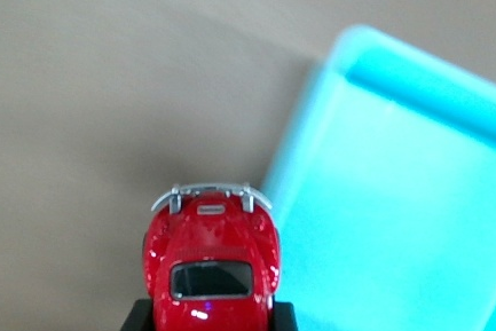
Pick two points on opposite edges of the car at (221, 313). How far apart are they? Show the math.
True size ≈ 3.5 cm
Edge pixels: (154, 313), (272, 313)
Apparent size = 272 - 154 = 118 px
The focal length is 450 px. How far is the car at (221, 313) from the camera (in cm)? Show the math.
Depth = focal length * true size / apparent size = 450 * 3.5 / 118 = 13.3 cm
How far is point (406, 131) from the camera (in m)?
0.335
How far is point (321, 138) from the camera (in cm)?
33.2
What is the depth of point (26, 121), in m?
0.317
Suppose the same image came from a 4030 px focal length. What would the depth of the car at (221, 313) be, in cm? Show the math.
Depth = focal length * true size / apparent size = 4030 * 3.5 / 118 = 119.5 cm
